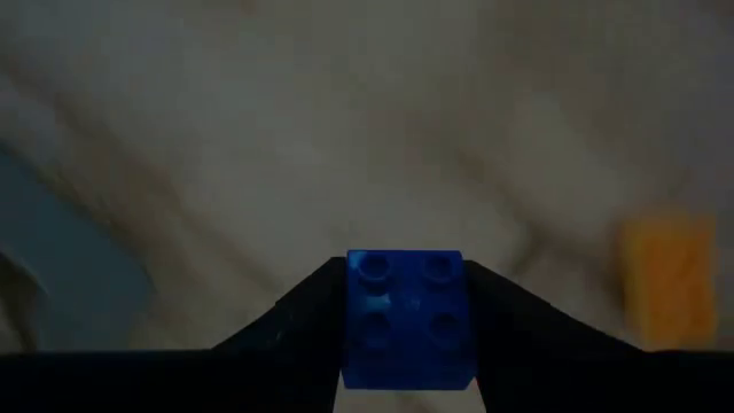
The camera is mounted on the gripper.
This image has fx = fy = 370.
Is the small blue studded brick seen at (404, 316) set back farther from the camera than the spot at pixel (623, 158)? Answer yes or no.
No
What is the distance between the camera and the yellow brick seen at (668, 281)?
Roughly 18.5 centimeters
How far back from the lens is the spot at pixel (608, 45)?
Roughly 17.8 centimeters
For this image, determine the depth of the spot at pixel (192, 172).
Roughly 23.1 centimeters
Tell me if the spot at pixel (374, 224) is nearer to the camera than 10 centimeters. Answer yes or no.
No
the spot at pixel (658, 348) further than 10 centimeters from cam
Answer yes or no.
Yes
